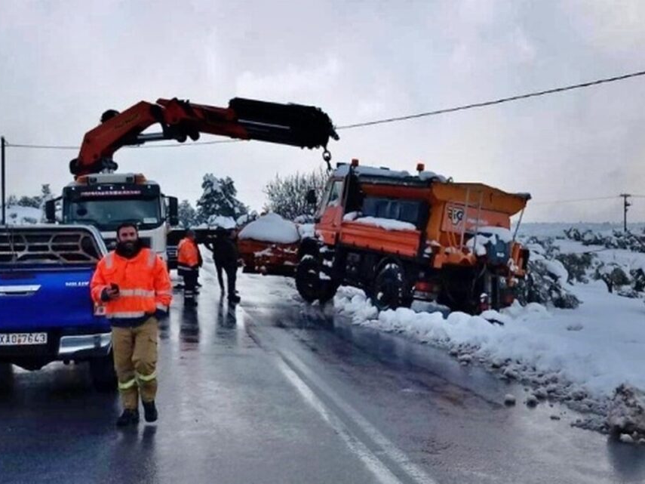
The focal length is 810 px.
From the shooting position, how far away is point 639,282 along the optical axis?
2909 cm

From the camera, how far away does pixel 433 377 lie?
9.85 metres

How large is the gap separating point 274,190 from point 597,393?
66281 mm

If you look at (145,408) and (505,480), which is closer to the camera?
(505,480)

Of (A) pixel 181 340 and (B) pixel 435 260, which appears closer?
(A) pixel 181 340

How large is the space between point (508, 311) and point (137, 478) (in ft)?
42.3

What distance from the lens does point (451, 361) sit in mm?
11275

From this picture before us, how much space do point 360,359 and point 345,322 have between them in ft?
16.2

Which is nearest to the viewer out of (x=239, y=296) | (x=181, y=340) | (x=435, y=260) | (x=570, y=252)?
(x=181, y=340)

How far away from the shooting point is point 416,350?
1224 centimetres

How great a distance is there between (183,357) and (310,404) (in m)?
3.25

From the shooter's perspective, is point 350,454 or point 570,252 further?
point 570,252

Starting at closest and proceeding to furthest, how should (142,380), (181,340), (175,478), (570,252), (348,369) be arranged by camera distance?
(175,478) → (142,380) → (348,369) → (181,340) → (570,252)

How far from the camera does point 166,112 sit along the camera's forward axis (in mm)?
18563

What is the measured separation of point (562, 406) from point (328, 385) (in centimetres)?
248

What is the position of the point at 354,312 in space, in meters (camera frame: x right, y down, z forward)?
(0.67, 1.51, 17.26)

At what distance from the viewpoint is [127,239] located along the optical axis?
7.15 metres

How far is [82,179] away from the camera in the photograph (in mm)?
19299

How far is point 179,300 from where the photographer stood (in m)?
19.6

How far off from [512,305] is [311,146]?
5.67 m

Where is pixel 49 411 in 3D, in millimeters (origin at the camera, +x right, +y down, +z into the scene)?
(-2575, 1593, 7610)

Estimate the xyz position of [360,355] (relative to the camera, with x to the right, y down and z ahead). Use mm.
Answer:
(533, 1600, 11469)

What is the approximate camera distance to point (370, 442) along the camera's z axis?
6.55m
